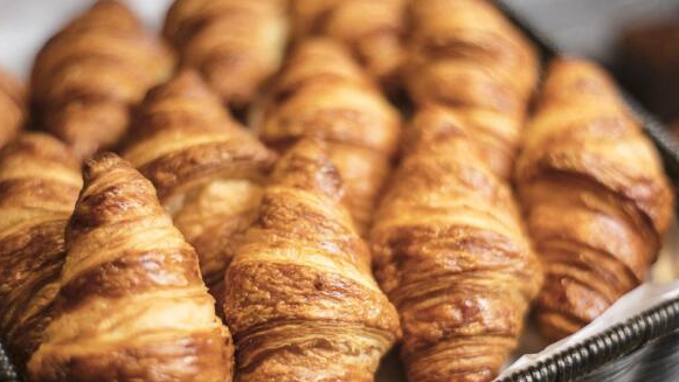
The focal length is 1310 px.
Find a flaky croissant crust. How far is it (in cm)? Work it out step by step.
Pixel: (588, 196)
Edge pixels: (586, 61), (593, 318)
Size in pixels = sqrt((593 - 586)**2 + (318 - 61)**2) = 257 px
Actual size ~ 12.0 cm
Distance = focal length * actual size / size in pixels = 1310 * 12.0 / 257 = 61.2 cm
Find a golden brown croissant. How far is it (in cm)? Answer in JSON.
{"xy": [452, 262], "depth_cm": 57.0}
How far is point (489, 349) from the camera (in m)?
0.566
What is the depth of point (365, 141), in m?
0.641
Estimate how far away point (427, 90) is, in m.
0.683
